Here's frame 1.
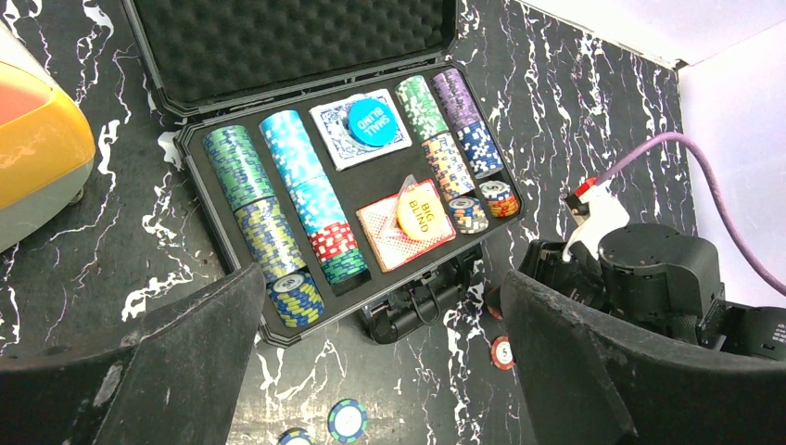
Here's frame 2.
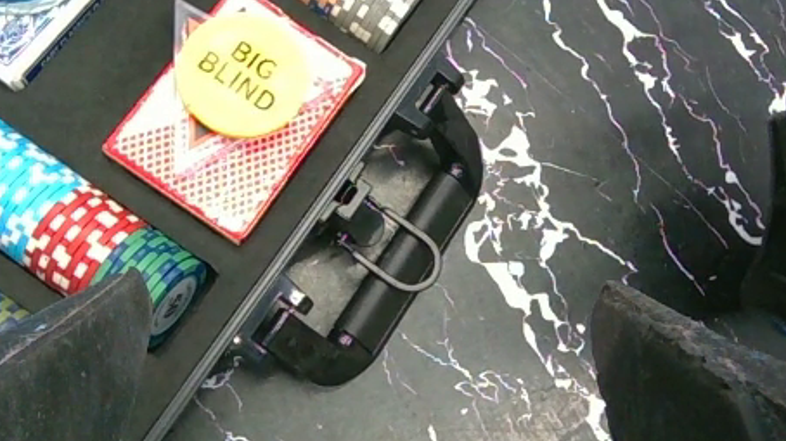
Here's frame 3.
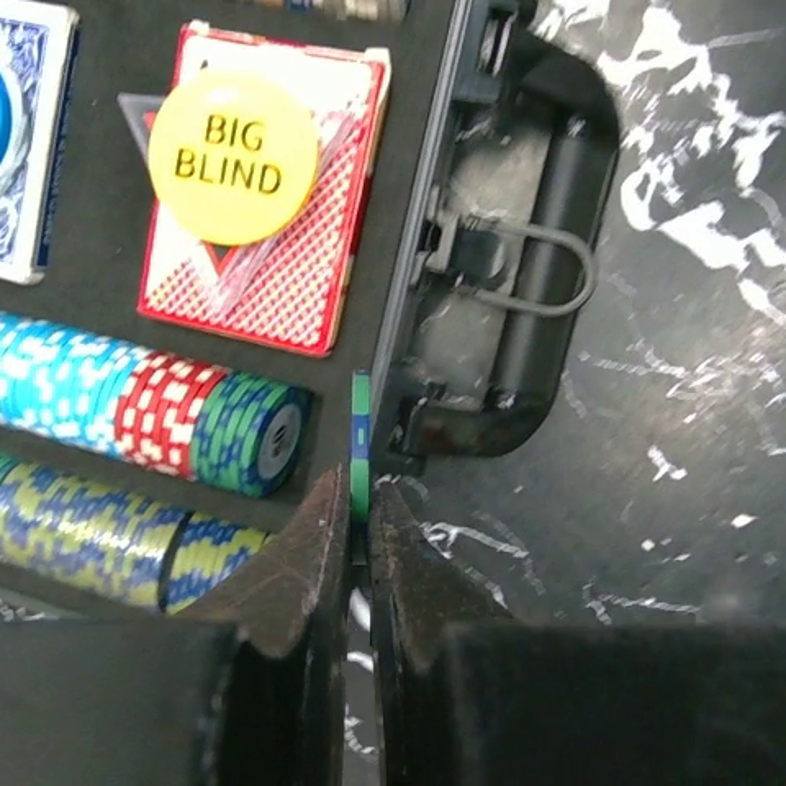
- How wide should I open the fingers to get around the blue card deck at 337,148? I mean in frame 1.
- 3.1 inches
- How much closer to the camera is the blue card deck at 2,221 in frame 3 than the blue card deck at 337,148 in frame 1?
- 5.8 inches
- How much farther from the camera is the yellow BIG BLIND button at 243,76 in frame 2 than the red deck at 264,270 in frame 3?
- 2.6 inches
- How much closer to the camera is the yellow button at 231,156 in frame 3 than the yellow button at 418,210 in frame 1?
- 7.4 inches
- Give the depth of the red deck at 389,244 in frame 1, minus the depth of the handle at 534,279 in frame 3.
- 5.7 inches
